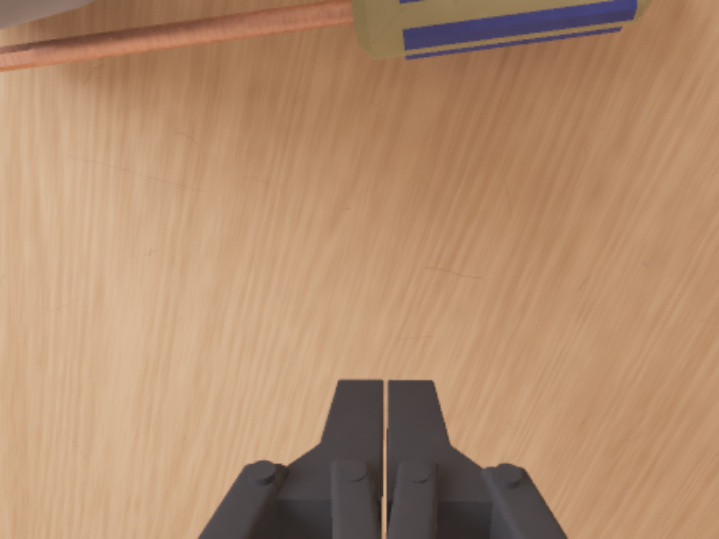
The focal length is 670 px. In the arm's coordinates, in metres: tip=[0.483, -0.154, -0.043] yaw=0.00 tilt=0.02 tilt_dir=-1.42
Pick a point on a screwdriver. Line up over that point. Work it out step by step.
Screwdriver: at (397, 15)
Going straight down, the gripper lands at: (386, 276)
Offset right in the picture: about 0.001 m
Offset up in the picture: about 0.073 m
Picture right, in the arm's axes = (cos(yaw), sin(yaw)) = (cos(0.00), sin(0.00)) = (1.000, 0.000)
Picture up, in the arm's axes = (-sin(yaw), cos(yaw)) = (0.000, 1.000)
Move = offset right * picture right + offset up * picture up = 0.001 * (1.000, 0.000) + 0.073 * (0.000, 1.000) = (0.001, 0.073) m
Target = tip + move = (0.483, -0.154) + (0.001, 0.073) = (0.484, -0.081) m
Length of the move = sqrt(0.001^2 + 0.073^2) = 0.073 m
Lined up already (within 0.02 m)? 0.073 >= 0.02, so no
